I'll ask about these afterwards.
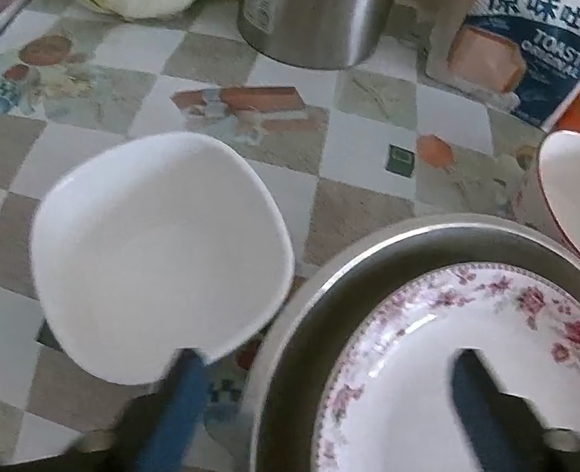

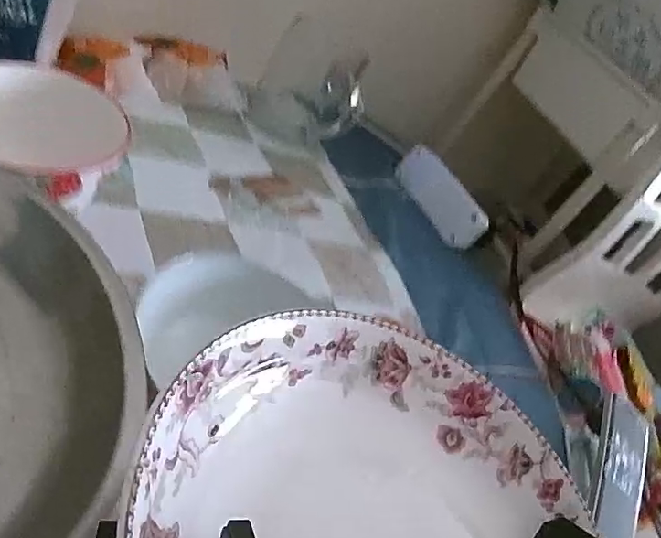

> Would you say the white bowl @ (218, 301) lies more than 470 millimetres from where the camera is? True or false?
false
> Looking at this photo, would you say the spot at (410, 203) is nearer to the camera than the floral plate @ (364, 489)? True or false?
false
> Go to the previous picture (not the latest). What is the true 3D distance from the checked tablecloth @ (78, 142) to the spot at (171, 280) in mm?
124
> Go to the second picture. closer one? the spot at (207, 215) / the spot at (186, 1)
spot at (207, 215)
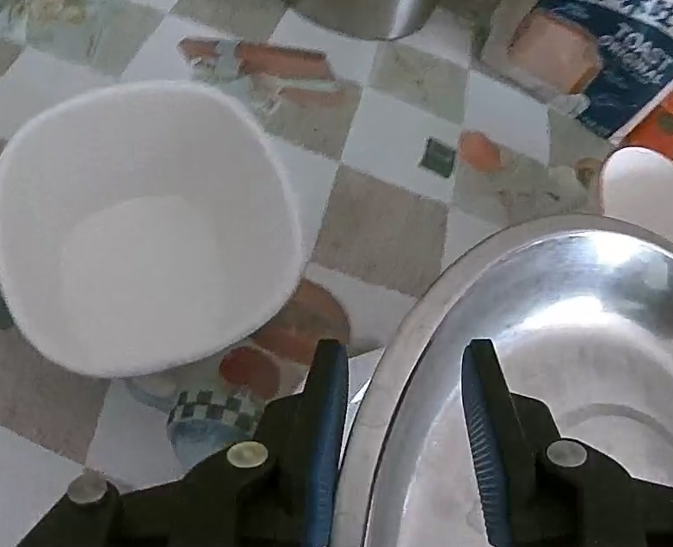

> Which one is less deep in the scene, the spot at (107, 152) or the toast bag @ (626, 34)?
spot at (107, 152)
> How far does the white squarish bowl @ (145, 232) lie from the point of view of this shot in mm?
234
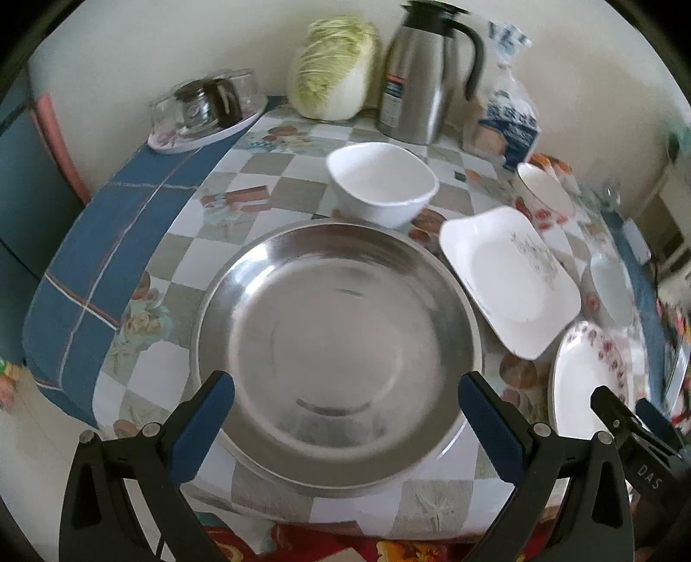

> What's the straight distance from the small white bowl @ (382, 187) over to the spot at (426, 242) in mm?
93
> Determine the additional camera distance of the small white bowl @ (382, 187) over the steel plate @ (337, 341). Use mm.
89
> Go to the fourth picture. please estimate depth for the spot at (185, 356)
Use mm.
210
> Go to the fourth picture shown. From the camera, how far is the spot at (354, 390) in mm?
209
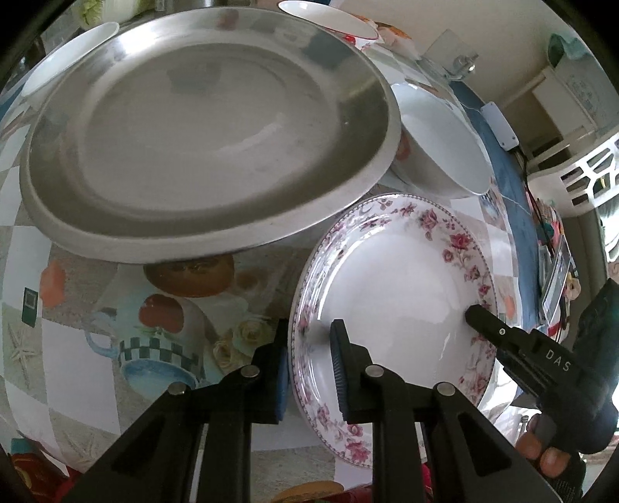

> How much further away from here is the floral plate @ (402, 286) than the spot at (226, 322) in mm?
32
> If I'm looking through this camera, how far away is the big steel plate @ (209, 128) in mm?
110
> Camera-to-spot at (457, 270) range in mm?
166
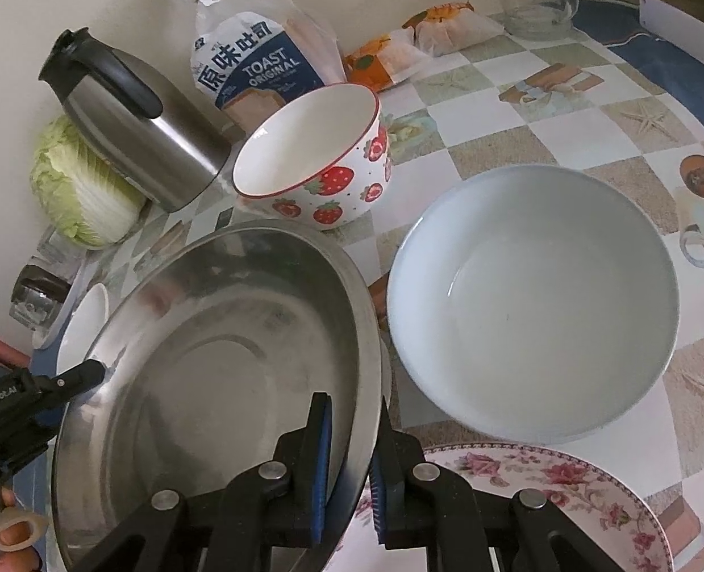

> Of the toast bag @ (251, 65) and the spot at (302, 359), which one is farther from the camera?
toast bag @ (251, 65)
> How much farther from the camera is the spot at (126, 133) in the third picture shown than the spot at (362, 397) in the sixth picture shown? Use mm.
95
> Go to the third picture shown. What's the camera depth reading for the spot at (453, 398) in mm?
150
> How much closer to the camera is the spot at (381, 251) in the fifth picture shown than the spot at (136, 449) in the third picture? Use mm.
51
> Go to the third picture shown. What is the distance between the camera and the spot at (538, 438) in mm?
90
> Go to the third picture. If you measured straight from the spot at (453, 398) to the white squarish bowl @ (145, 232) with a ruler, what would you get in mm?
158
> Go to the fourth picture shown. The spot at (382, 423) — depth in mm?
197
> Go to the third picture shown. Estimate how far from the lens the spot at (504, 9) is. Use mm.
321
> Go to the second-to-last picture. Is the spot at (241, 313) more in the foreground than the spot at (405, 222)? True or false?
true
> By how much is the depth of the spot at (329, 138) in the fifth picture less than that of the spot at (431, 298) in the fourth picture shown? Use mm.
111
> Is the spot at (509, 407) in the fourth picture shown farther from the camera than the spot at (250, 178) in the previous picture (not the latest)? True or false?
false
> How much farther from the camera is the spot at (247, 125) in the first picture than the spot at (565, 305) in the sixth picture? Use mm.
155
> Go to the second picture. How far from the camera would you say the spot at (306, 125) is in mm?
539
